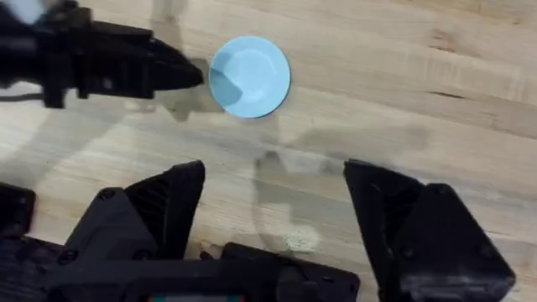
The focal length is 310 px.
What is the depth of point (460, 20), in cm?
41.9
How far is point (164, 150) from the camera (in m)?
0.45
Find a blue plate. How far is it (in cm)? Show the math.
Location: (249, 75)
Endpoints: (208, 77), (290, 77)
Apparent span = 290 - 208 = 82 px
Real span ~ 11.6 cm
Distance = focal length * real span / apparent span = 310 * 11.6 / 82 = 43.9 cm
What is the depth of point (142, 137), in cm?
45.1
